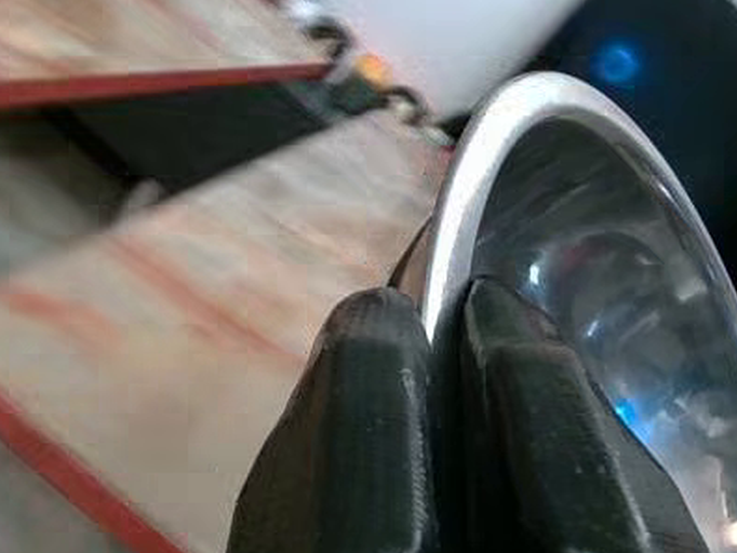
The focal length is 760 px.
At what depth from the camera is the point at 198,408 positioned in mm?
295

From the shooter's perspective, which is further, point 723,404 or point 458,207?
point 723,404

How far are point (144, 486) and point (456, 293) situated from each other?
18.5cm

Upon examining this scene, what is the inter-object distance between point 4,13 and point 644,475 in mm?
490

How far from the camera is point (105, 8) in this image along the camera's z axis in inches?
23.01

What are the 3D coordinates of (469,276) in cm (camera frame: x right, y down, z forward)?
(1.3, 0.0, 10.0)

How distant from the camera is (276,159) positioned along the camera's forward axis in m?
0.579

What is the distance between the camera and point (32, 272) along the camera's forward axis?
29.2 cm

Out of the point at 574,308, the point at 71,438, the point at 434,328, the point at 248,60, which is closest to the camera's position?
the point at 434,328

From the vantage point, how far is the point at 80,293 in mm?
302

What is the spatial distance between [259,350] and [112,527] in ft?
0.434

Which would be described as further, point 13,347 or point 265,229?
point 265,229

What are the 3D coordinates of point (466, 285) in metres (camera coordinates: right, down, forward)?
(0.013, 0.001, 0.098)

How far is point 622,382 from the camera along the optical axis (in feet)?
0.668

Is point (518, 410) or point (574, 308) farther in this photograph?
point (574, 308)

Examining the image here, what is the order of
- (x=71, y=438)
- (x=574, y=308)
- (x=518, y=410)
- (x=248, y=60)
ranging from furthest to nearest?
1. (x=248, y=60)
2. (x=71, y=438)
3. (x=574, y=308)
4. (x=518, y=410)

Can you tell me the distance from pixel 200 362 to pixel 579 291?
18.0 centimetres

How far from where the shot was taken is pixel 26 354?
0.256 metres

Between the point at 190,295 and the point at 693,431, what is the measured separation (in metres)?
0.229

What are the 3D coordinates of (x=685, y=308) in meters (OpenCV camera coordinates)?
(0.087, 0.009, 0.207)

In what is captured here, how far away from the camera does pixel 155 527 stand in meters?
0.236

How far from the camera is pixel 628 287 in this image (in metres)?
0.202

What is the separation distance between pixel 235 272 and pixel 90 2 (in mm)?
302
